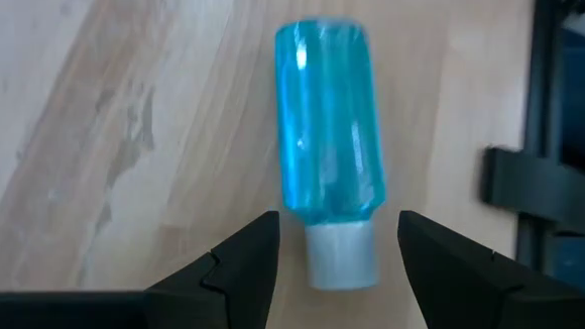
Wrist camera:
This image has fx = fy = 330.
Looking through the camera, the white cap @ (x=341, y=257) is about 102 mm away.
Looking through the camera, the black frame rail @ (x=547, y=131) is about 150 mm away.
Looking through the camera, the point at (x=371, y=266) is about 106 mm away.
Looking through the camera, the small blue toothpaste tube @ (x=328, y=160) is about 104 mm away.
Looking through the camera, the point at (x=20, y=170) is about 108 mm away.
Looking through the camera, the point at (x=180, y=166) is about 118 mm away.
